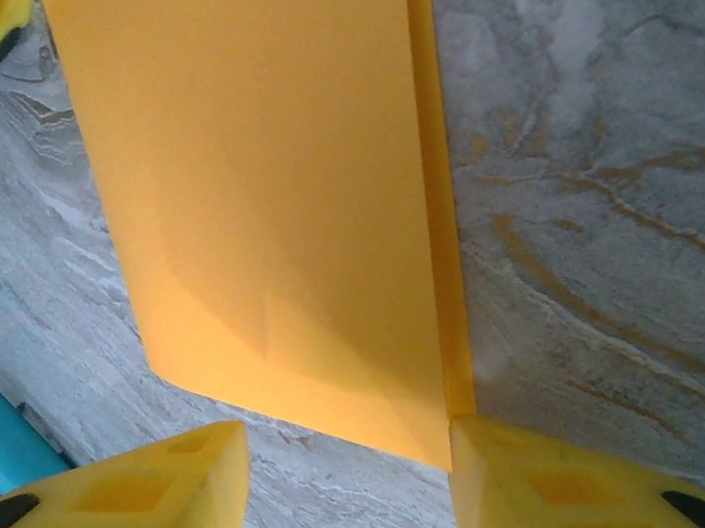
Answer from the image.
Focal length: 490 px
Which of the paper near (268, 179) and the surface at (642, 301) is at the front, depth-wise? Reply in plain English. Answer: Between the surface at (642, 301) and the paper near (268, 179), the nearer to the camera turns out to be the surface at (642, 301).
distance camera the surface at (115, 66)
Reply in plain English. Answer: From the viewpoint of this photo, the surface at (115, 66) is 10.7 centimeters away.
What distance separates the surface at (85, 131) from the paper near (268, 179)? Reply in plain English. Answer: The surface at (85, 131) and the paper near (268, 179) are 6.6 centimeters apart.
